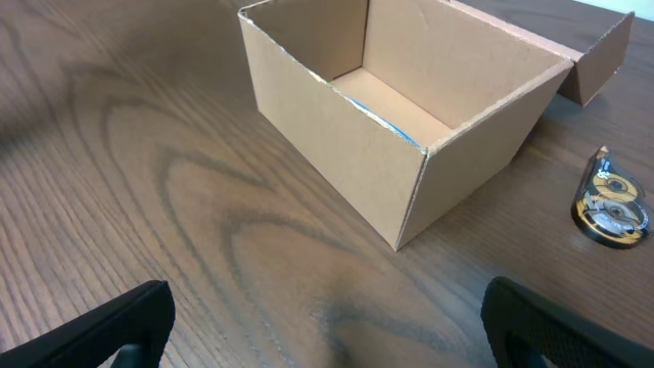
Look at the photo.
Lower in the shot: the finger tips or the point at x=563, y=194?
The finger tips are lower in the shot.

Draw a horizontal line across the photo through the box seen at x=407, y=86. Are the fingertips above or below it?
In the photo, the fingertips are below the box seen at x=407, y=86.

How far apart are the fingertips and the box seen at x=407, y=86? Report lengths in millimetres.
Around 281 mm, I'd say.

